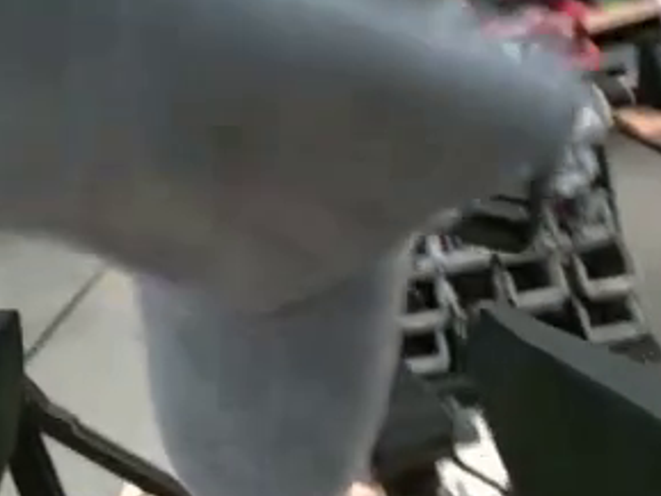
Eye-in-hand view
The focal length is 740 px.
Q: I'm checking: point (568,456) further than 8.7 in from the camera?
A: nope
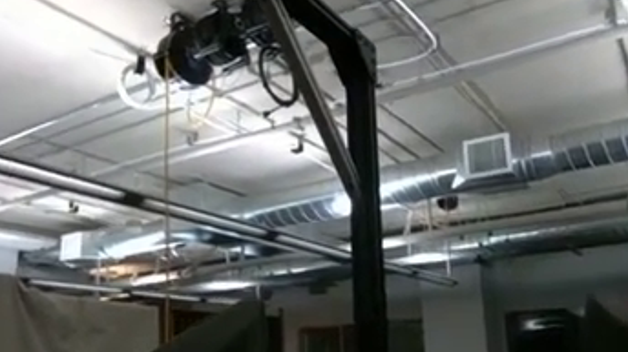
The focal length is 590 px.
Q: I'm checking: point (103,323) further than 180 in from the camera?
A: nope
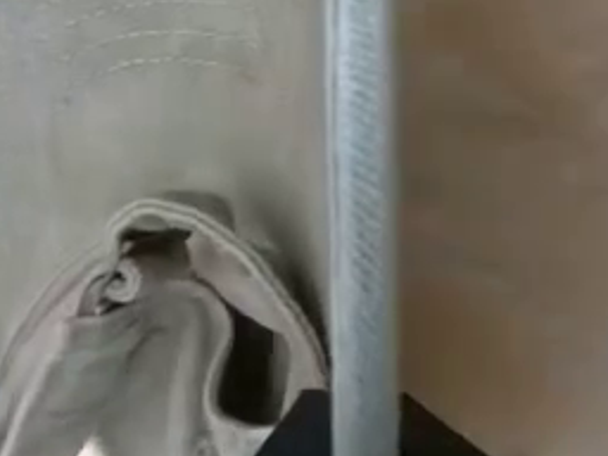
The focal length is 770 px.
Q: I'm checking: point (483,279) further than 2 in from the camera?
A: yep
